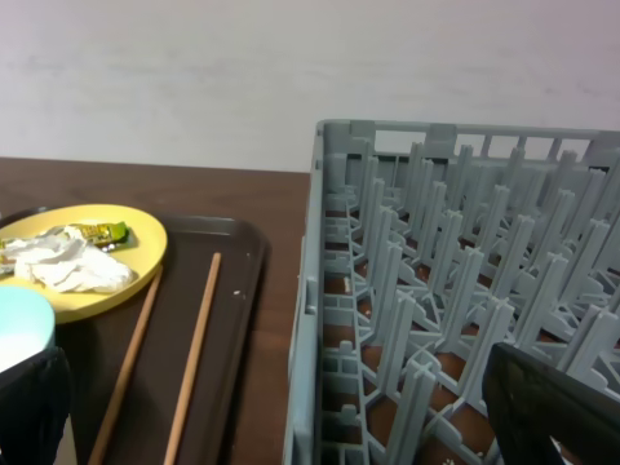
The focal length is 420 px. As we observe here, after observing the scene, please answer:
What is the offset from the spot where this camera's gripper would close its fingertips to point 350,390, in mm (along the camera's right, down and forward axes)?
(36, 72, 190)

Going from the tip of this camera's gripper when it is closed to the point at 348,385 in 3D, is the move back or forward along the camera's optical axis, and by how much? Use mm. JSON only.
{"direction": "forward", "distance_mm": 192}

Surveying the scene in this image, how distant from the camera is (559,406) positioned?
73 mm

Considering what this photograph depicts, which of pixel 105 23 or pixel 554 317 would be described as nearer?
pixel 554 317

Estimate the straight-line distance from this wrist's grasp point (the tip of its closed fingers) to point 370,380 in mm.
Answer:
214

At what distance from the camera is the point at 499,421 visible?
0.294 ft

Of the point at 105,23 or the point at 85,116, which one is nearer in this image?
the point at 105,23

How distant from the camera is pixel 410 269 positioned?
1.261 ft

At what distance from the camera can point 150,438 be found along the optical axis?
248mm

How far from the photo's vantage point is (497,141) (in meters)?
0.52

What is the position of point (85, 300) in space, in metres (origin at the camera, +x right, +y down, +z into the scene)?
(-0.192, 0.058, 0.341)

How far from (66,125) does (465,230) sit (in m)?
0.56

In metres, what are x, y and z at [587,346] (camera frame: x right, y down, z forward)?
(0.156, 0.065, 0.252)

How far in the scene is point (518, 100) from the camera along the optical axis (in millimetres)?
561

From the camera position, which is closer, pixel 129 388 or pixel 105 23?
pixel 129 388

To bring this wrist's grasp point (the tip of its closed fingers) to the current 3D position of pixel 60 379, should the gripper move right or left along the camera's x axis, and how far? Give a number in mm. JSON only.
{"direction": "left", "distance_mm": 47}

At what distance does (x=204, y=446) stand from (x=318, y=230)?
0.500ft

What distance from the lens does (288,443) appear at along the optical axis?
0.16 meters

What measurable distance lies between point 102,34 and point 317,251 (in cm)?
47.2

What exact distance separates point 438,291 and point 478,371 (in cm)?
10.5

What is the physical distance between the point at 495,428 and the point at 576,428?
0.03m

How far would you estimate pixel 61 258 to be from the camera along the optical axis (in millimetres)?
348

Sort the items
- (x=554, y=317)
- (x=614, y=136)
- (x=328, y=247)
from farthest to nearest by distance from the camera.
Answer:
(x=614, y=136) > (x=328, y=247) > (x=554, y=317)

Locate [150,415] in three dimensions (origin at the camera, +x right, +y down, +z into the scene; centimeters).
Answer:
(-10.3, 11.9, 26.2)

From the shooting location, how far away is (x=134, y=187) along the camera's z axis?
54.6 centimetres

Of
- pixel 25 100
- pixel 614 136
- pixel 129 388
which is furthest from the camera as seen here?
pixel 25 100

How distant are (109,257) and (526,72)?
533mm
